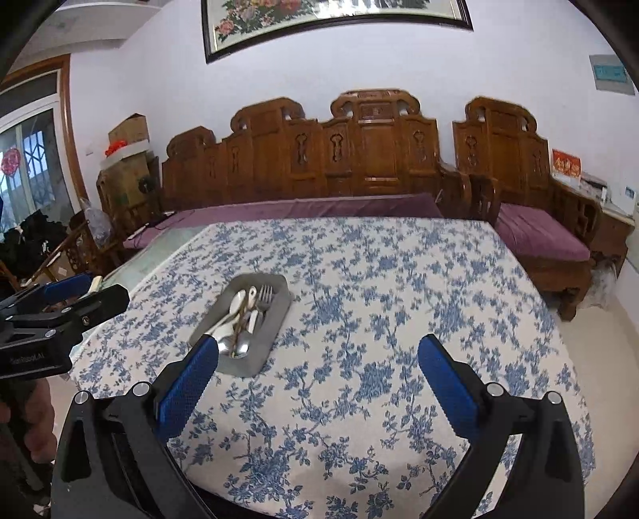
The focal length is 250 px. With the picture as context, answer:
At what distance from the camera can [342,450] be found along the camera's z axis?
23.8 cm

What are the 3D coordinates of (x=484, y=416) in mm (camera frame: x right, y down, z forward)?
(55, 49, 57)

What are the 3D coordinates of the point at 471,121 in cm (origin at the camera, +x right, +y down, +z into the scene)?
(88.9, -85.7, 102.6)

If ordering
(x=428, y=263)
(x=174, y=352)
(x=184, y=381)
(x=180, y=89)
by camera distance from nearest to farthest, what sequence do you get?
1. (x=184, y=381)
2. (x=174, y=352)
3. (x=428, y=263)
4. (x=180, y=89)

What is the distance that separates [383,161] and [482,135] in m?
0.645

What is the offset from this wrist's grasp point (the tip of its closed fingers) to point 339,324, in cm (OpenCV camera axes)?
(3.6, 5.9, 29.4)

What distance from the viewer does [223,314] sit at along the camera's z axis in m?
0.455

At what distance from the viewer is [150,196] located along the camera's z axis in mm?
1599

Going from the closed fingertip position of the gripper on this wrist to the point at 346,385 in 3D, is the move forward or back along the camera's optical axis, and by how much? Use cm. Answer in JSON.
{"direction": "forward", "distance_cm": 19.1}

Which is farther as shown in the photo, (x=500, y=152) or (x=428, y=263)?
(x=500, y=152)

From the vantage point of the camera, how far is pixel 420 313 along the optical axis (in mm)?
414

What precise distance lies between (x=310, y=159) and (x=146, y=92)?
70.06 inches

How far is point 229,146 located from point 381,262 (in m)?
1.466

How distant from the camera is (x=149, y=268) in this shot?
28.00 inches

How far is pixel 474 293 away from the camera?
0.431m

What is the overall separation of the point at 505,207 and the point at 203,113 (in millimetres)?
2107

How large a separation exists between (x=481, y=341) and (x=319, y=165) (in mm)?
1311

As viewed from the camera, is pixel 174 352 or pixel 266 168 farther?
pixel 266 168

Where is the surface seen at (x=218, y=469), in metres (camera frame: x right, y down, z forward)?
(-0.127, 0.255, 0.217)

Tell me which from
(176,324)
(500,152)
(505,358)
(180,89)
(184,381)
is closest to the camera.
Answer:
(184,381)

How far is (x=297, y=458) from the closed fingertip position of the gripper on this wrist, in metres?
0.221

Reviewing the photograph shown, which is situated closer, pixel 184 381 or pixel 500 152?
pixel 184 381

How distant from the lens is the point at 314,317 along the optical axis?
17.53 inches

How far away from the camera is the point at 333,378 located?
33.3 centimetres

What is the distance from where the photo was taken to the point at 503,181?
108.3 centimetres

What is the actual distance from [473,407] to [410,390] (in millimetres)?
272

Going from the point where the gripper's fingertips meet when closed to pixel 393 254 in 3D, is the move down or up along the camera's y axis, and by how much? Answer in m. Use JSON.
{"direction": "up", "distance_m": 0.075}
